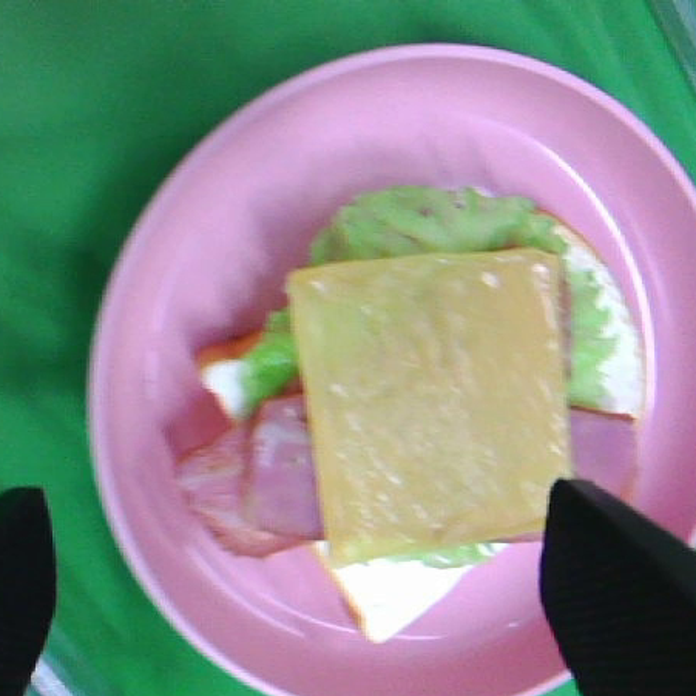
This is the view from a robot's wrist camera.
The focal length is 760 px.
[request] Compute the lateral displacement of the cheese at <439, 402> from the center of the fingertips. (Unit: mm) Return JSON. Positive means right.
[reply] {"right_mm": 44}
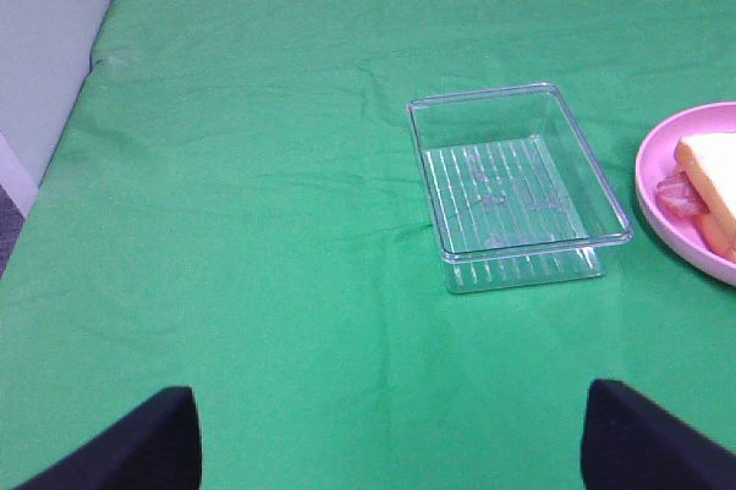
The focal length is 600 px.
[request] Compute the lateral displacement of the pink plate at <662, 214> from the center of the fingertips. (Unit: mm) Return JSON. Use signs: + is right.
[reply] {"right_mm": 224}
